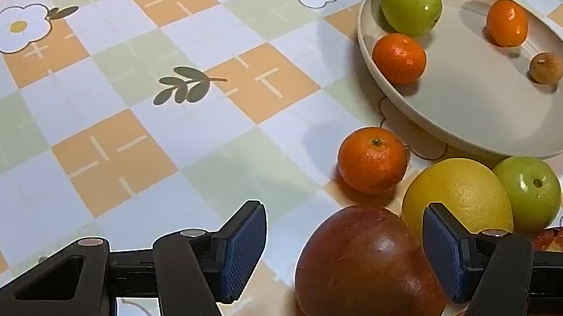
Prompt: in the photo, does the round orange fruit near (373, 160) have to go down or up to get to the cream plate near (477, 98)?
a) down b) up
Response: b

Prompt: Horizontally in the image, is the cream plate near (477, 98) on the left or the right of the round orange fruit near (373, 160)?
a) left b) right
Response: b

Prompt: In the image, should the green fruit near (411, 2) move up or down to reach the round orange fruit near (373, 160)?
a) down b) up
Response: a

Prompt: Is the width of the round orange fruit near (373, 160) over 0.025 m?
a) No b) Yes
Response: b

